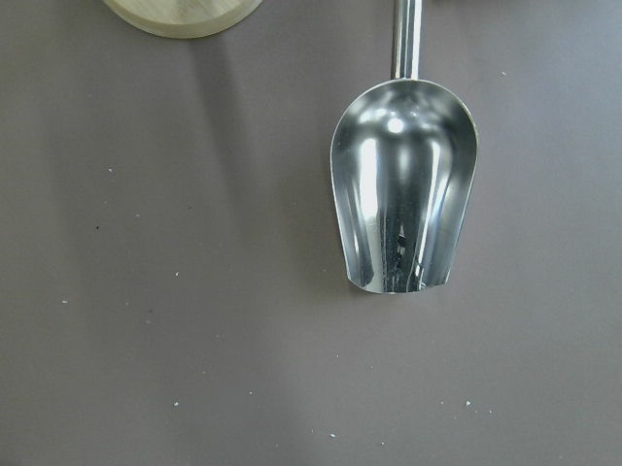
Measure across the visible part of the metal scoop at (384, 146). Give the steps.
Actual span ≈ 9.6 cm
Edges: (331, 146), (476, 146)
Span in the image = 476 − 331 = 145 px
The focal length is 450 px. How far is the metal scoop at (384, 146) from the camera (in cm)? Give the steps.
Depth = focal length × actual span / span in the image = 450 × 9.6 / 145 = 29.8 cm
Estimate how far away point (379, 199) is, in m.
0.31
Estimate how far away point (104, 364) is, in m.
0.33
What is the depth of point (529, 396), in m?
0.34
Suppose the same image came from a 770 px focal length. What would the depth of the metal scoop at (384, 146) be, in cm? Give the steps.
Depth = focal length × actual span / span in the image = 770 × 9.6 / 145 = 51.0 cm
